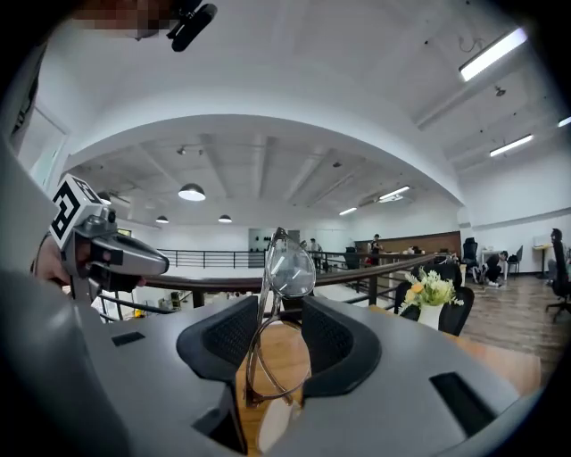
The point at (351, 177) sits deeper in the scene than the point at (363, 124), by 2.82 metres.
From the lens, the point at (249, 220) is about 6.34 metres away.
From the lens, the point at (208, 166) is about 3.40 metres away.
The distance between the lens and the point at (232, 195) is 5.52 metres.
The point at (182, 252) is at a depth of 5.49 metres.
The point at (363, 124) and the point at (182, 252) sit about 7.54 metres from each other.
